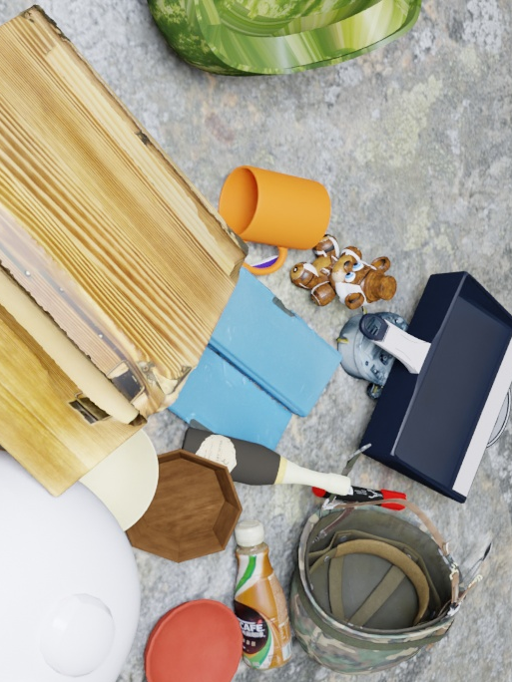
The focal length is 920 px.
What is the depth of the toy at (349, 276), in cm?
103.9
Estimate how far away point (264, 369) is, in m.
0.986
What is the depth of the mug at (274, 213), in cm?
99.4
